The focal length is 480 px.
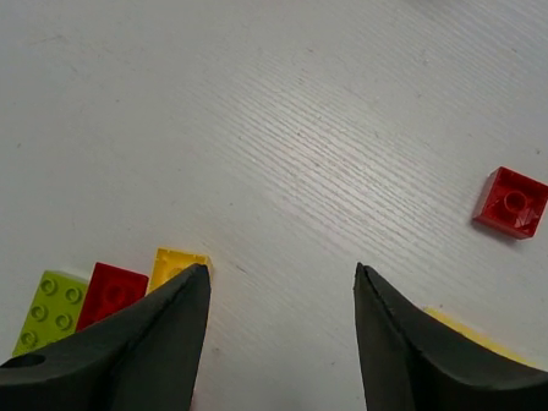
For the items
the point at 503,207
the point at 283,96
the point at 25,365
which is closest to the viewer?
the point at 25,365

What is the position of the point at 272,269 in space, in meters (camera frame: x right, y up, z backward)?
(-0.001, -0.040, -0.298)

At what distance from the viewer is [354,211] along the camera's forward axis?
0.978 feet

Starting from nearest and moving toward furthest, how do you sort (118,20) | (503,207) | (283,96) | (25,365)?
1. (25,365)
2. (503,207)
3. (283,96)
4. (118,20)

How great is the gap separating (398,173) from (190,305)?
20.8 centimetres

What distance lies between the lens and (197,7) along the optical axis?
33.3cm

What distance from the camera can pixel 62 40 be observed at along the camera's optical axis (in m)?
0.34

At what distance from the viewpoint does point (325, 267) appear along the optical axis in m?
0.29

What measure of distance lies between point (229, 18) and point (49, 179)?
160mm

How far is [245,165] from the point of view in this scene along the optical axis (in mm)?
311

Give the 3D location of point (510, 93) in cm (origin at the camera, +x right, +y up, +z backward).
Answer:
(15.2, 7.2, -30.0)

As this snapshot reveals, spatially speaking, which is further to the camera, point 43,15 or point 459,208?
point 43,15

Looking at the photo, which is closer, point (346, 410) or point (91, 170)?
point (346, 410)

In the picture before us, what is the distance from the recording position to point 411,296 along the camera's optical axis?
0.936ft

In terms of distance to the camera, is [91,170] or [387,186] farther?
[91,170]

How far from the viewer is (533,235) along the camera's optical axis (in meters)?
0.28

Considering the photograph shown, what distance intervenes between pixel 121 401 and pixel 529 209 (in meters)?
0.26

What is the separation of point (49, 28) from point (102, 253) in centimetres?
16.3

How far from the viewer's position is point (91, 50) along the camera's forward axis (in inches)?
13.25

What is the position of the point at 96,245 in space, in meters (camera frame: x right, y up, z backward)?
(-0.114, -0.026, -0.313)

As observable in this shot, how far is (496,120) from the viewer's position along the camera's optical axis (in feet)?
0.98

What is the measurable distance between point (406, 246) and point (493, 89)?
0.382 feet

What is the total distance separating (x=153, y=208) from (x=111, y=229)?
3.0 cm
